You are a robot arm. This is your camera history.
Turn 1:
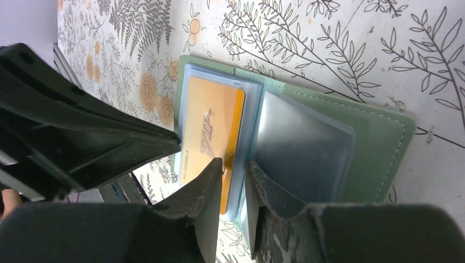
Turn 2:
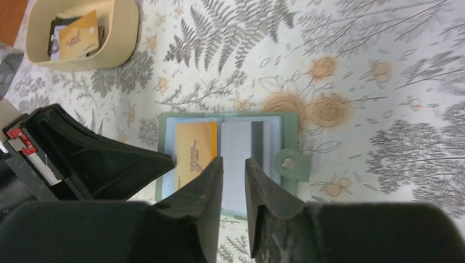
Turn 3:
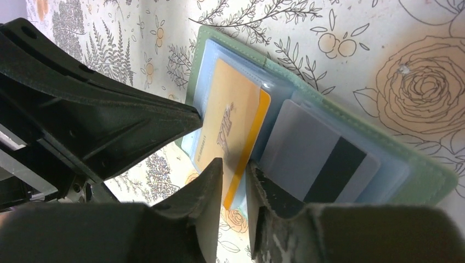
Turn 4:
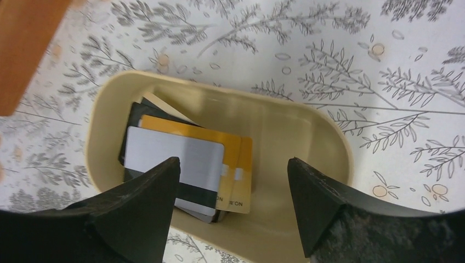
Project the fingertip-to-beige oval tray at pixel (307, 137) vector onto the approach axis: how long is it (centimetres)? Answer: About 2.6 cm along the axis.
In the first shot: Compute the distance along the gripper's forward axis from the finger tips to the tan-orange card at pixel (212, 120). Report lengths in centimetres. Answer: About 2.7 cm.
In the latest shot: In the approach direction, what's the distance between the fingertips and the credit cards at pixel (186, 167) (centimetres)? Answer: I'd say 1.3 cm.
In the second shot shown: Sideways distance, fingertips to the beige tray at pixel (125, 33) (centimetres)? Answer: Should be 13.3 cm left.
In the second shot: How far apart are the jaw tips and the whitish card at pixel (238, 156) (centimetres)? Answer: Estimated at 7.7 cm.
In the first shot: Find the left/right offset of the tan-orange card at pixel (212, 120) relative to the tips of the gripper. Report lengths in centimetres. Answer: Just about 1.5 cm left.
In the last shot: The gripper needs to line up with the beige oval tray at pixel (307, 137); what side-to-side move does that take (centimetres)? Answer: Probably 5.3 cm right.
